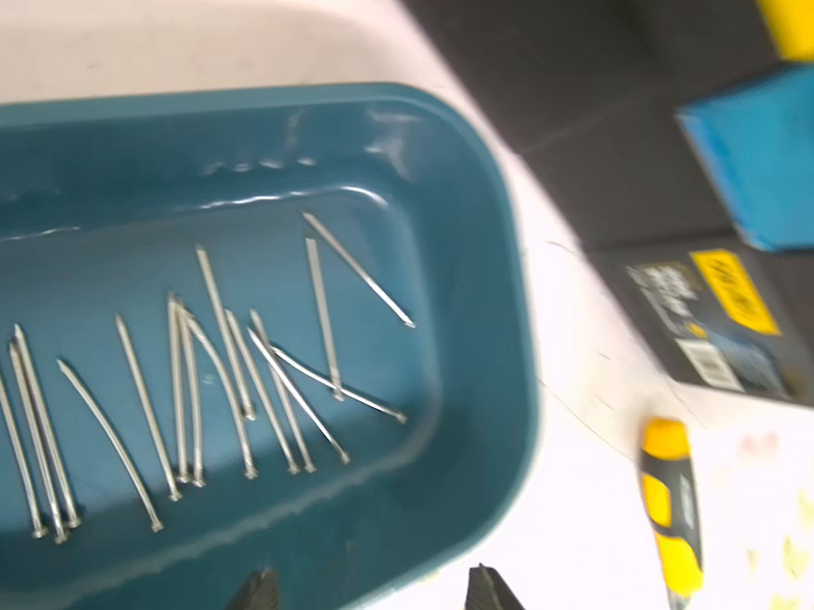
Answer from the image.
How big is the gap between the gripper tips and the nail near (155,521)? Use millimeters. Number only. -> 126
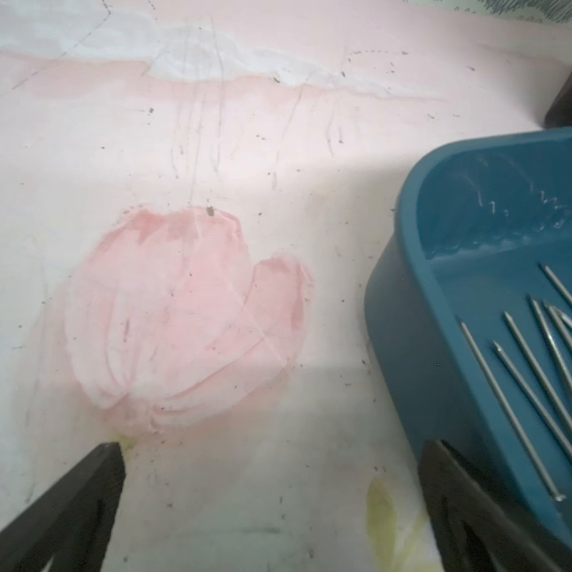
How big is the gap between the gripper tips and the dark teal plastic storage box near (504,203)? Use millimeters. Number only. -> 148
